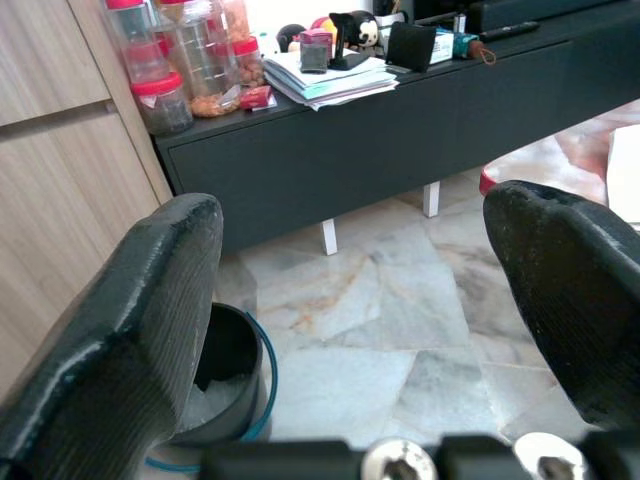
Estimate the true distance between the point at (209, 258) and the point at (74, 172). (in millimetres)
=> They're about 677 millimetres apart.
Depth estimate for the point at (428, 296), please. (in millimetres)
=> I'd estimate 1111 millimetres.
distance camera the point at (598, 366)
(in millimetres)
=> The depth is 65 millimetres.
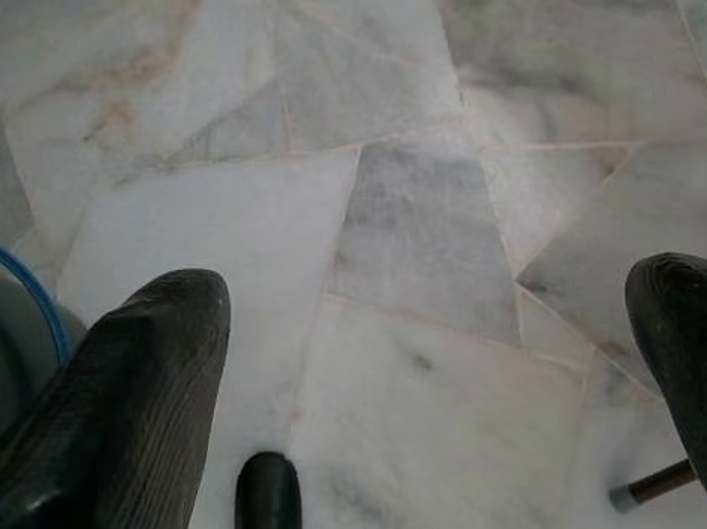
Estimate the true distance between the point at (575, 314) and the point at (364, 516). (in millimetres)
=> They're about 319 millimetres apart.
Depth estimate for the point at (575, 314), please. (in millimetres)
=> I'd estimate 687 millimetres.
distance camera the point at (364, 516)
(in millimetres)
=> The depth is 645 millimetres.
